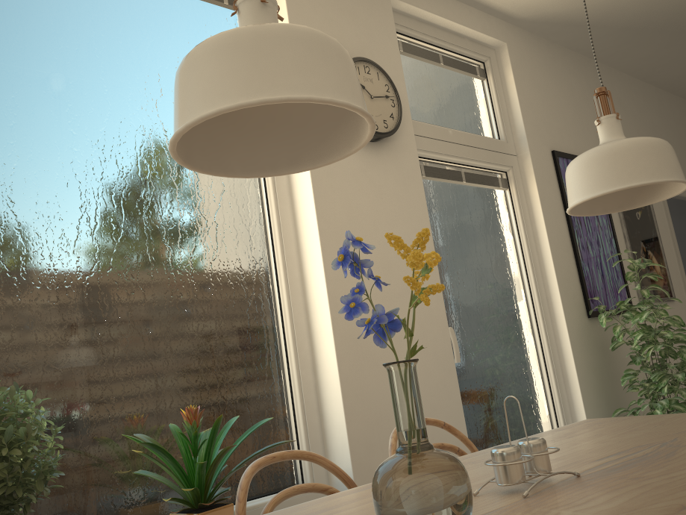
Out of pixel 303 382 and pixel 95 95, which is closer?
pixel 95 95

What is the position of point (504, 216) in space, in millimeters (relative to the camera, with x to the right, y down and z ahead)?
(885, -224, 3635)

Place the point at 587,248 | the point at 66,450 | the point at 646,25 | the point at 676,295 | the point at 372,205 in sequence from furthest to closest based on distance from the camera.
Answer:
the point at 676,295, the point at 646,25, the point at 587,248, the point at 372,205, the point at 66,450

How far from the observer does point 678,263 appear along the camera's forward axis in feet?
15.6

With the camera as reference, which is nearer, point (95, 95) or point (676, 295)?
point (95, 95)

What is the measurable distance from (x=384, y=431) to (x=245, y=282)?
77 centimetres

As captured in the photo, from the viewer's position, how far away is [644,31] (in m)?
4.33

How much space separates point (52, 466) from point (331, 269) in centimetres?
120

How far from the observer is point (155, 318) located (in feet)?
7.25

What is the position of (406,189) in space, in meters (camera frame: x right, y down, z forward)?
(0.28, -0.30, 2.95)

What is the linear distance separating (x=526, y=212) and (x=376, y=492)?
10.4 ft

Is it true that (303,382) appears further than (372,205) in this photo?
No

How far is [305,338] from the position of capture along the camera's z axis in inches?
101

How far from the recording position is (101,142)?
2.23 meters

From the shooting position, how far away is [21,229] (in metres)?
1.99

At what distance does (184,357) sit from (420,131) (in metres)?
1.67

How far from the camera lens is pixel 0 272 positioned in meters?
1.92

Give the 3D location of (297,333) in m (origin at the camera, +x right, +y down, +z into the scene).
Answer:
(-0.17, 0.29, 2.54)

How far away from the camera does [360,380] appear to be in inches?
98.8

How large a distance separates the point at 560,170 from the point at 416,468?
346cm

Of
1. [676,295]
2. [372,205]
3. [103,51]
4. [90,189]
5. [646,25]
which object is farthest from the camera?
[676,295]

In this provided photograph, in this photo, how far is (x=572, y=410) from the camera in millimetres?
3541

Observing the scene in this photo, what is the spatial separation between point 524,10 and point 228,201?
2.34 meters
